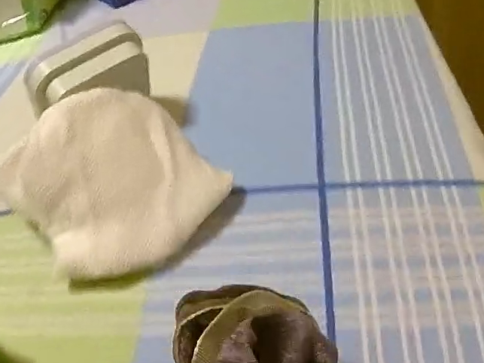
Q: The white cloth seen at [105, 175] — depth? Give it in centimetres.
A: It's about 23.0 cm away.
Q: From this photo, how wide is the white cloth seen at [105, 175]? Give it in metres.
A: 0.083 m or so.
